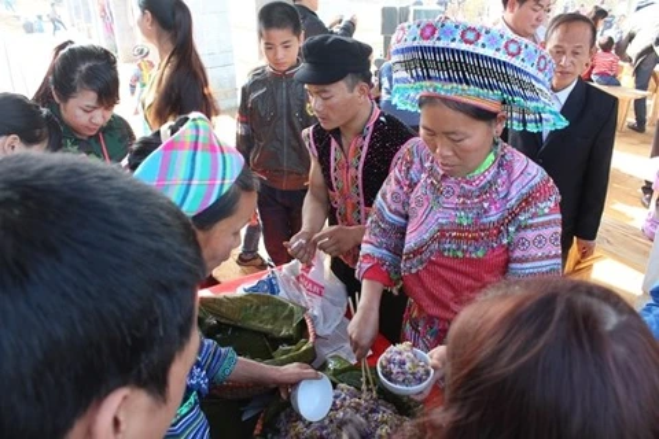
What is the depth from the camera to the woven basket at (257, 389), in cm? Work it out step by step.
Edge pixels: (221, 397), (313, 322)
True size across the view: about 31.7 cm
Size in pixels = sqrt((313 - 221)^2 + (397 - 322)^2) = 119 px
Focal length: about 530 px
Distance from the camera = focal length * true size / size in pixels = 530 * 31.7 / 119 = 141.2 cm
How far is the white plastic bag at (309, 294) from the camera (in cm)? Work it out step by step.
Edge pixels: (293, 260), (331, 333)
True size across the view: about 28.3 cm
Size in pixels = sqrt((331 - 293)^2 + (333 - 260)^2) = 82 px
Distance from the camera = focal length * true size / size in pixels = 530 * 28.3 / 82 = 182.9 cm
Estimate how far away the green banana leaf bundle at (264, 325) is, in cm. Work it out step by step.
Edge pixels: (200, 327), (309, 328)
True size across the view: about 32.7 cm
Size in pixels = sqrt((309 - 200)^2 + (328 - 327)^2) = 109 px
Distance from the camera = focal length * true size / size in pixels = 530 * 32.7 / 109 = 159.0 cm
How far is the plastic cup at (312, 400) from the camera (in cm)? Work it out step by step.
Edge pixels: (319, 373), (319, 421)
True size across the view: about 11.9 cm
Size in pixels = 421 - 373 = 48 px
Distance from the camera = focal length * true size / size in pixels = 530 * 11.9 / 48 = 131.4 cm
